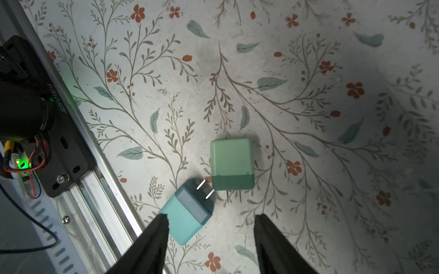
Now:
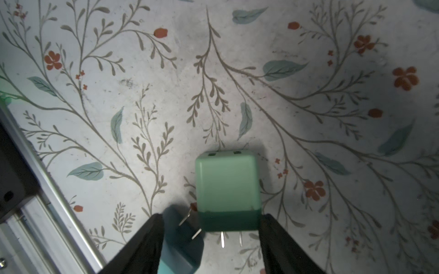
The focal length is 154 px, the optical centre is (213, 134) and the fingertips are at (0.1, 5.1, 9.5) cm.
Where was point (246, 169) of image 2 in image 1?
[244, 148]
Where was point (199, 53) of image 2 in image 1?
[213, 72]
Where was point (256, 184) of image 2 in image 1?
[251, 158]
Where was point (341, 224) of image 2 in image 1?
[313, 193]
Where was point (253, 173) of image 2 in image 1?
[249, 150]
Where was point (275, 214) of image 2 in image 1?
[266, 185]
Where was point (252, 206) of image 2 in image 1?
[248, 172]
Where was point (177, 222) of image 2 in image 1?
[195, 187]
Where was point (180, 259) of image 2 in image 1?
[198, 208]
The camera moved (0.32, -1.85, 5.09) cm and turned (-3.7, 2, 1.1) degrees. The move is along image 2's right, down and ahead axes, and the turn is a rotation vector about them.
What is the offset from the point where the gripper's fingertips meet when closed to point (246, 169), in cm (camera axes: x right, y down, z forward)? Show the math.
Same point in image 1: (244, 148)
Lens distortion: small
Corrected for the turn = (244, 148) rotated by (3.7, -2, -1.1) degrees = (239, 137)
Disparity in y = 137 - 169 = -32 px
Pixels from centre = 137 - 134 = 3 px
Depth = (focal length * move down - pixels from centre * move ahead) / disparity = (154 * (-1.85) - 3 * 5.09) / (-32) = (-284.9 - 15.27) / (-32) = -300.17 / (-32) = 9.4 cm
Right of the camera = (x - centre x) * depth / focal length = (246 - 213) * 9.4 / 154 = 2.0 cm
Down from the camera = (y - centre y) * depth / focal length = (169 - 134) * 9.4 / 154 = 2.1 cm
Offset = (right, down, depth) - fingertips = (2.0, 2.1, 9.4) - (0.1, 5.1, 9.5) = (1.9, -3.0, -0.1) cm
Between the fingers? no
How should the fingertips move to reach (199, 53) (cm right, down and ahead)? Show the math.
Same point in image 1: (213, 72)
Lens distortion: small
Corrected for the turn = (213, 72) rotated by (3.7, -2, -1.1) degrees = (206, 60)
Disparity in x = 206 - 199 = 7 px, too small to triangulate
Depth by eye: about 12.1 cm
Right of the camera: about -1.1 cm
Down from the camera: about -6.0 cm
Offset = (right, down, depth) - fingertips = (-1.1, -6.0, 12.1) - (0.1, 5.1, 9.5) = (-1.2, -11.1, 2.6) cm
Between the fingers? no
